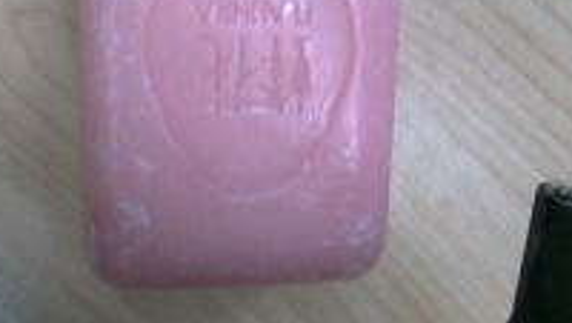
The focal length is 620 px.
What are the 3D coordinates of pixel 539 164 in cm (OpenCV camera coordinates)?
(5.3, 0.1, 14.2)

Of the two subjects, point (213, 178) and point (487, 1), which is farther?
point (487, 1)

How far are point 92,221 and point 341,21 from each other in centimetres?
4.6

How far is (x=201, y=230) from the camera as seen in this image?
3.53 inches

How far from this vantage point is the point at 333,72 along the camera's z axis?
0.092 m

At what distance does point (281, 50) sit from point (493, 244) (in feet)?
0.252

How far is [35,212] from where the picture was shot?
115 millimetres

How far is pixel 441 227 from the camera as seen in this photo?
5.44 inches

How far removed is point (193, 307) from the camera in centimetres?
12.6

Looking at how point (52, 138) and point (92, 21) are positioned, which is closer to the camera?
point (92, 21)

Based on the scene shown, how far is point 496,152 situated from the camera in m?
0.139

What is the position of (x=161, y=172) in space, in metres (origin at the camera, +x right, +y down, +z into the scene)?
(-0.018, 0.002, 0.087)

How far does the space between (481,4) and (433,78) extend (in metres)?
0.018

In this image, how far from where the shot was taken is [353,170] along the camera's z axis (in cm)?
9.4

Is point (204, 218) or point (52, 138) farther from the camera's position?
point (52, 138)

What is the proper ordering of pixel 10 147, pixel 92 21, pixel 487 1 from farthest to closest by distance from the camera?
1. pixel 487 1
2. pixel 10 147
3. pixel 92 21

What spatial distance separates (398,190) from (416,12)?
0.036 m

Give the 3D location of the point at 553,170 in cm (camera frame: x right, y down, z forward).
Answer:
(5.7, 0.2, 14.3)

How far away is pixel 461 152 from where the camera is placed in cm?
13.7

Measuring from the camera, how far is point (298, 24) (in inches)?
3.55

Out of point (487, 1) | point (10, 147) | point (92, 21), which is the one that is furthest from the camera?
point (487, 1)

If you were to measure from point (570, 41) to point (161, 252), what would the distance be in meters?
0.100
